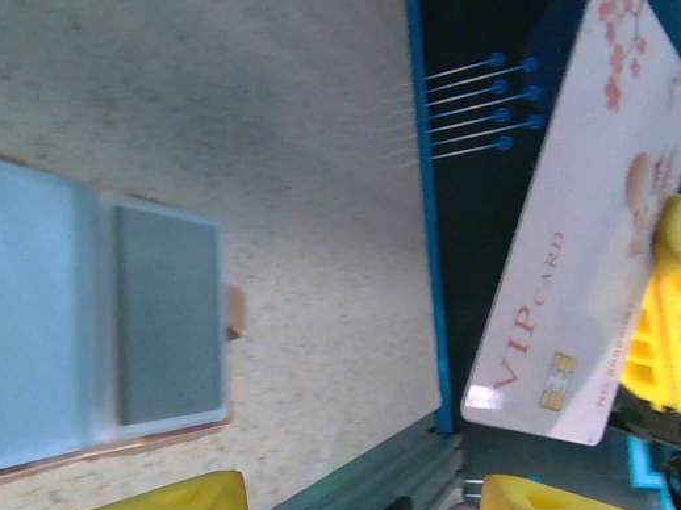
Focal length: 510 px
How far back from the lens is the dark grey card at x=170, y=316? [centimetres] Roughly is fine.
About 22cm.
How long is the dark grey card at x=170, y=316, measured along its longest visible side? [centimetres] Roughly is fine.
About 9cm.
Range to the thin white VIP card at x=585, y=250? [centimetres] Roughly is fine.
About 10cm.
